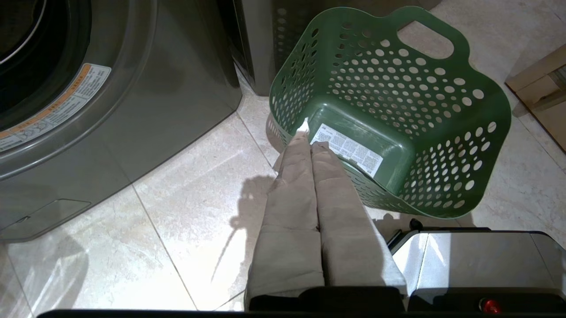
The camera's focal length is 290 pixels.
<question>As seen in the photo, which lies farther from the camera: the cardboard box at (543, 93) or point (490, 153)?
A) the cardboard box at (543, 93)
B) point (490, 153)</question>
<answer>A</answer>
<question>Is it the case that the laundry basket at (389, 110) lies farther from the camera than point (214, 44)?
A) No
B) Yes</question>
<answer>B</answer>
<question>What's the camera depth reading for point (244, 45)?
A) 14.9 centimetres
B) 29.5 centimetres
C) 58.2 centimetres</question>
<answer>C</answer>
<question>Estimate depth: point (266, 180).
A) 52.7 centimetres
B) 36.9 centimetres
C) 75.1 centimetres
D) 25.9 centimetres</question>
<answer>C</answer>
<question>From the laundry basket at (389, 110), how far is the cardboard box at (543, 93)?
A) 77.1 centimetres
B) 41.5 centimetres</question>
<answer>B</answer>
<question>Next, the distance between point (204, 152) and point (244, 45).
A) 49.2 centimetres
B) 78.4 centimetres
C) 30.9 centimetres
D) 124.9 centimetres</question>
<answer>C</answer>
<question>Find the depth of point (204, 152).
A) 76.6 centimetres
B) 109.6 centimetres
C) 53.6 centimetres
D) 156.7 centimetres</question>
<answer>A</answer>
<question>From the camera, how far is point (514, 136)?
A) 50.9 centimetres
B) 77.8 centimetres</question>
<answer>B</answer>
